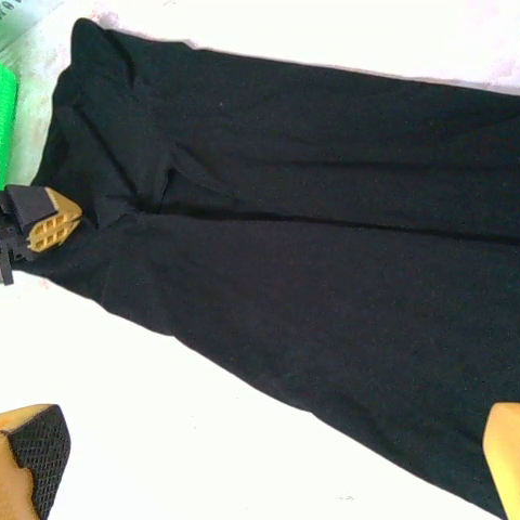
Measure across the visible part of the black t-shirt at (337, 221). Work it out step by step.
Physical size ≈ 23.9 cm
Edge pixels: (308, 410), (361, 75)
Apparent size = √((361 − 308)² + (410 − 75)²) = 339 px
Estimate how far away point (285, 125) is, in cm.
33.7
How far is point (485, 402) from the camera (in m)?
0.231
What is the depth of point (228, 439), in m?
0.327
